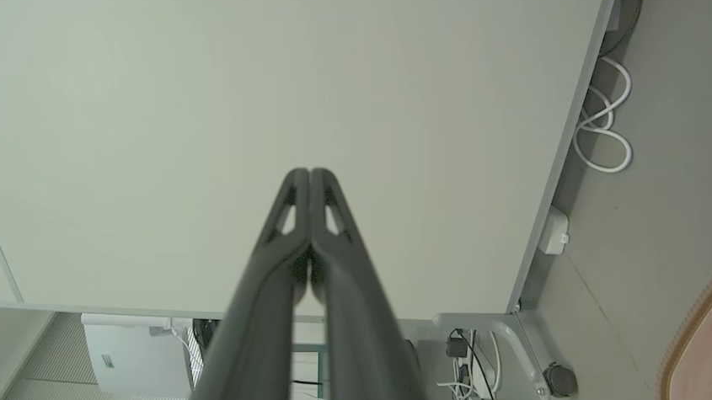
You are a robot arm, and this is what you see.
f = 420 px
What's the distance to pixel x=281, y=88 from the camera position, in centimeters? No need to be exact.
69 centimeters

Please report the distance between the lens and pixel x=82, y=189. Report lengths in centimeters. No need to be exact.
78 centimeters

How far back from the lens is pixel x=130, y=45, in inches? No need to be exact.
25 inches

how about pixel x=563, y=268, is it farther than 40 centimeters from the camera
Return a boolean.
true

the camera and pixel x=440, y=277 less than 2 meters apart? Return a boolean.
true

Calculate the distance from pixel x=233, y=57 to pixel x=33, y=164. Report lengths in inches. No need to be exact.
18 inches

